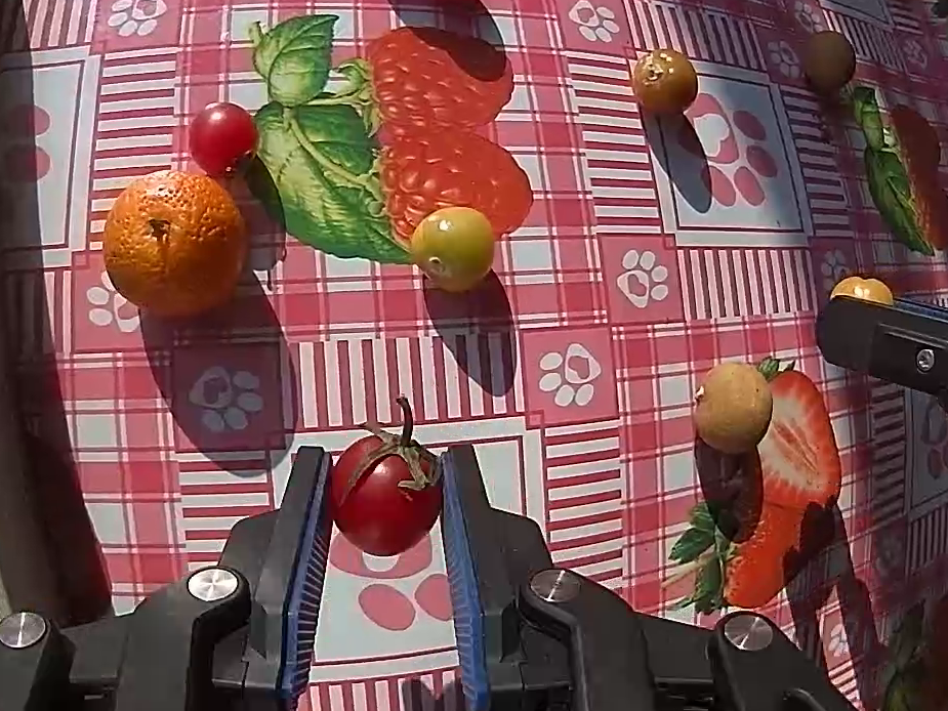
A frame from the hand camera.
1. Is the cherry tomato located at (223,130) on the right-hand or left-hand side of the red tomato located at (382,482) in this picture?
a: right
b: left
b
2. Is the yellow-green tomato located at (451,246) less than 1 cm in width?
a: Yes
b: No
b
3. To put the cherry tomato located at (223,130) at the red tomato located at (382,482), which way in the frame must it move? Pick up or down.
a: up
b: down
b
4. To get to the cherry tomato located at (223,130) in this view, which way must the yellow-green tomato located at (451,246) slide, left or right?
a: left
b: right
a
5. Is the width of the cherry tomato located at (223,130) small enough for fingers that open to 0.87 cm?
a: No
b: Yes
a
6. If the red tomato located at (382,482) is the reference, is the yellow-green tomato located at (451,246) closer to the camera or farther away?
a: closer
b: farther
b
